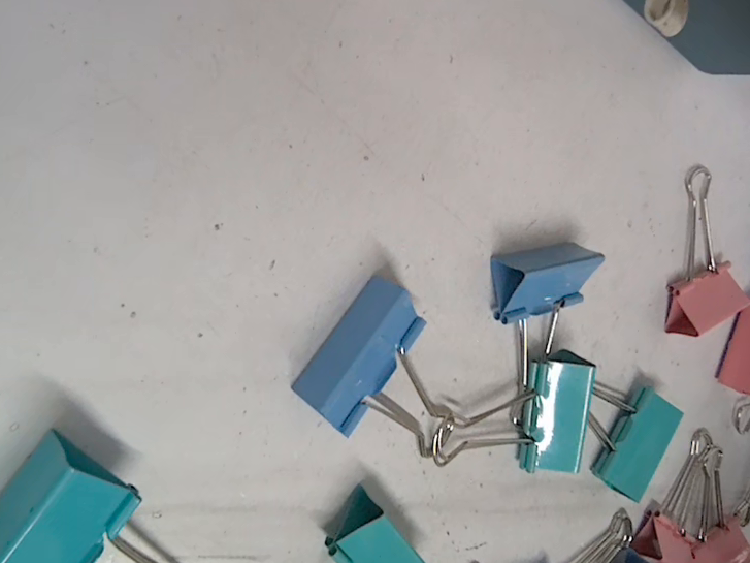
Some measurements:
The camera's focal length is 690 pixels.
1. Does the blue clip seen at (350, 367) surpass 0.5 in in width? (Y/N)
Y
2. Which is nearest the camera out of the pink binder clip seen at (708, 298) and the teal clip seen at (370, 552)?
the teal clip
